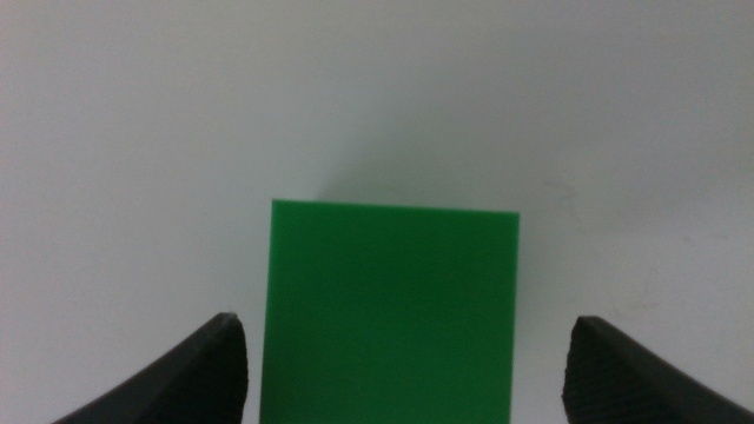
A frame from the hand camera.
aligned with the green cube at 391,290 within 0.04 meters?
Yes
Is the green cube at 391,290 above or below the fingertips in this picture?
Above
